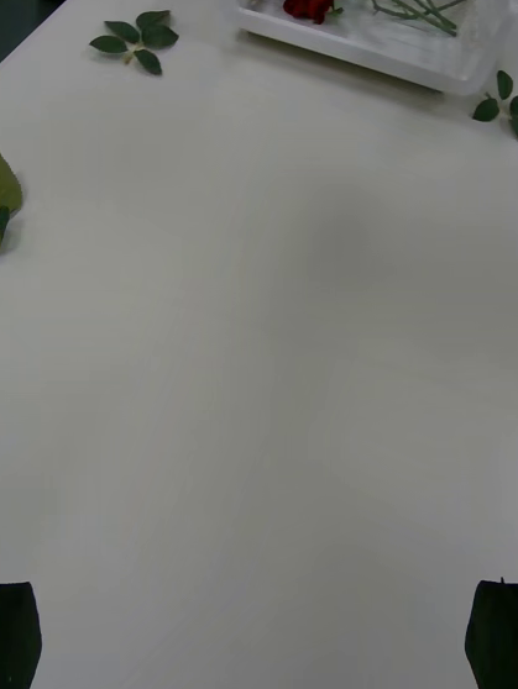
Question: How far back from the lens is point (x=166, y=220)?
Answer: About 470 mm.

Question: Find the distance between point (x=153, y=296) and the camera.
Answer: About 422 mm.

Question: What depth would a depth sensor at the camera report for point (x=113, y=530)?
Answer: About 320 mm.

